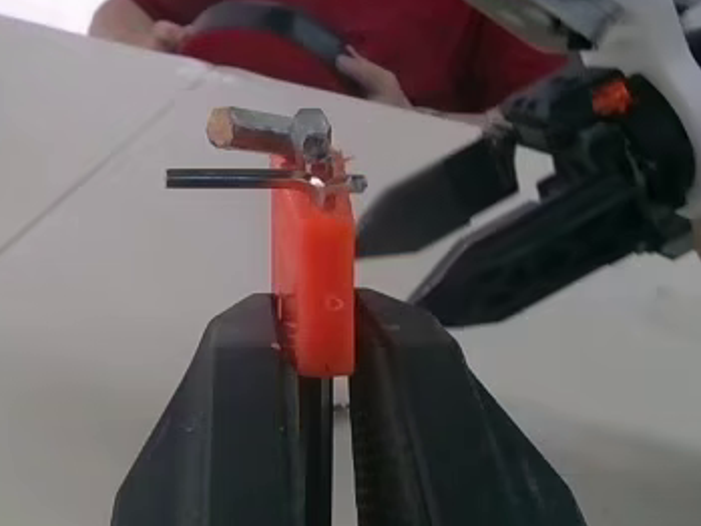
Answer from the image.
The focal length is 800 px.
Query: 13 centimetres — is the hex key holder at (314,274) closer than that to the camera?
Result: yes
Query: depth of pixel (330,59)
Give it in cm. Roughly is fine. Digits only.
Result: 83
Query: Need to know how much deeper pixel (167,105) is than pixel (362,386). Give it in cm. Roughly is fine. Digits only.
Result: 51
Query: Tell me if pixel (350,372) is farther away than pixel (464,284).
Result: no
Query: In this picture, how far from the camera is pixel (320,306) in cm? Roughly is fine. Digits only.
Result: 8
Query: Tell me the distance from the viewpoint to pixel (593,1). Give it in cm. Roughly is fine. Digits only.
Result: 24
